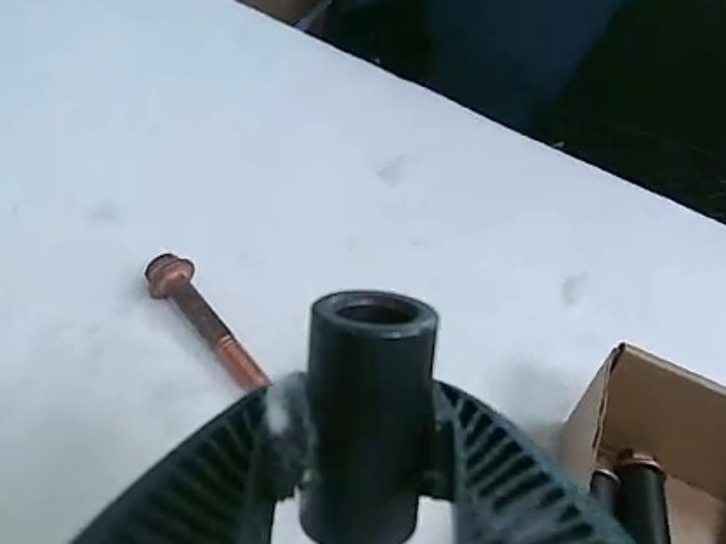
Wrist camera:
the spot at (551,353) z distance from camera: 0.360 m
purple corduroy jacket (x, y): not in the image
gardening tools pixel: gardening tools not visible
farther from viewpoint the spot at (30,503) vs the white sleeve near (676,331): not in view
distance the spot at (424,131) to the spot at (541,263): 0.122 m
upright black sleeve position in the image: (370,379)
